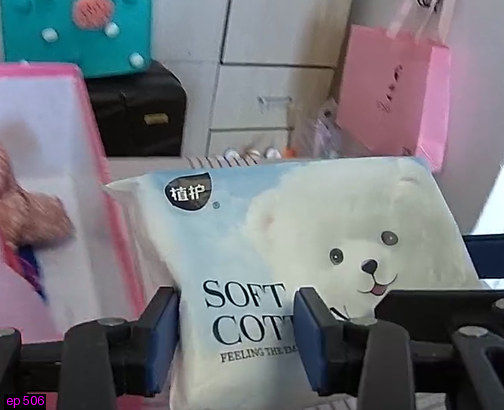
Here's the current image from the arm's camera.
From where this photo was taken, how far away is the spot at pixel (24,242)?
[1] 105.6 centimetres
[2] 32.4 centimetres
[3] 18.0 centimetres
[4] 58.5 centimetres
2

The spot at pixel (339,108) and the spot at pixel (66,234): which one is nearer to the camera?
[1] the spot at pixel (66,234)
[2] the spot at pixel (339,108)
1

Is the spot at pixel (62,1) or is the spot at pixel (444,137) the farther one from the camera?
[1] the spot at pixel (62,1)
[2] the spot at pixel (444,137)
2

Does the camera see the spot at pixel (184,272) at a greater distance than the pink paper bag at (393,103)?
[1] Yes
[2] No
2

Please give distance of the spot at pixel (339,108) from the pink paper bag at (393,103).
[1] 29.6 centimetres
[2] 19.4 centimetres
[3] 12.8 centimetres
2

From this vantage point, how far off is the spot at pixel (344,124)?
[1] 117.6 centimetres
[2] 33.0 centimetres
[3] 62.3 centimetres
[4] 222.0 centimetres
1

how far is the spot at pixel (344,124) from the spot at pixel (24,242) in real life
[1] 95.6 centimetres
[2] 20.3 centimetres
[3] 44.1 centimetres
1

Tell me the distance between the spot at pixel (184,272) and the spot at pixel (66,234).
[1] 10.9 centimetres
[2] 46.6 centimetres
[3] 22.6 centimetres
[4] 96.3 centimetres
3

